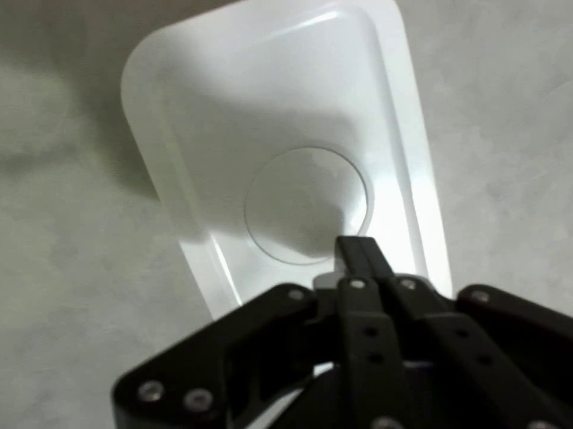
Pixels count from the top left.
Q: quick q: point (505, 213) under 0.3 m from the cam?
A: no
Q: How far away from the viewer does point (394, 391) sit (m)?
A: Point (394, 391) sits about 0.077 m away.
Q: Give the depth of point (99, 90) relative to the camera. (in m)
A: The camera is 0.298 m from point (99, 90).
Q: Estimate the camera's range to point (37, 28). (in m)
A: Estimated at 0.281 m.
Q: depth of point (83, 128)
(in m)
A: I'd estimate 0.306 m.
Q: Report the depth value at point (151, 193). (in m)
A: Estimated at 0.328 m.
